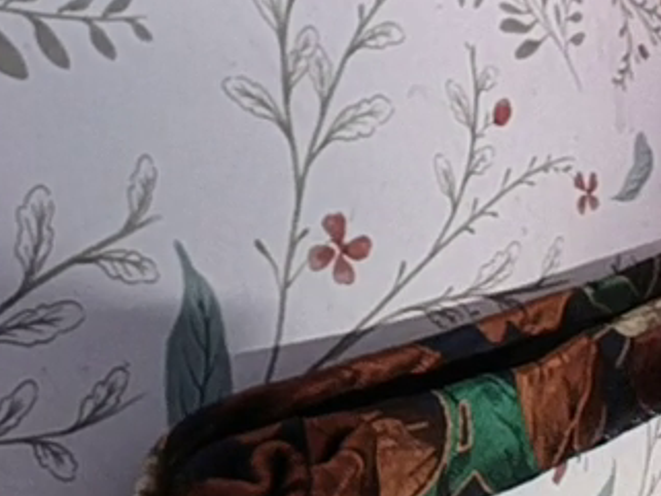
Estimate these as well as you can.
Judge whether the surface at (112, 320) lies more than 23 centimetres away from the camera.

No

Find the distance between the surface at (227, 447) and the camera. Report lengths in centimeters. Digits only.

10.1

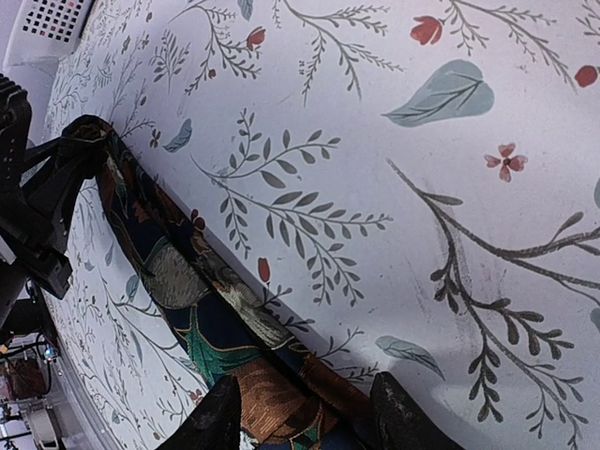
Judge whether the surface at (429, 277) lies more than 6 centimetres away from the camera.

Yes

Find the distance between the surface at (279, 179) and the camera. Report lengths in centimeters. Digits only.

11.9

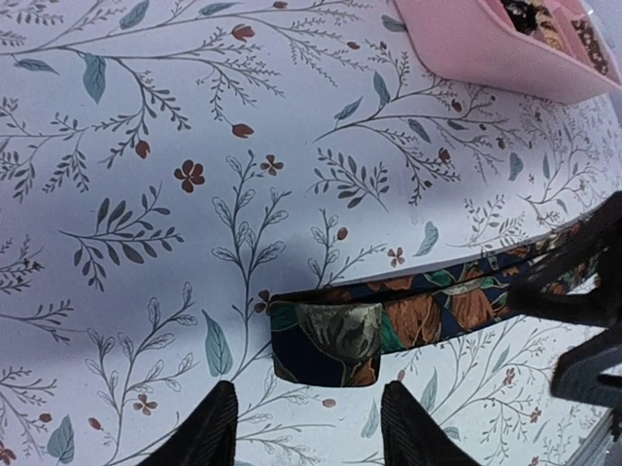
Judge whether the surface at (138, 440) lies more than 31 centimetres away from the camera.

No

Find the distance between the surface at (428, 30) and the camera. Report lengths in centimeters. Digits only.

21.1

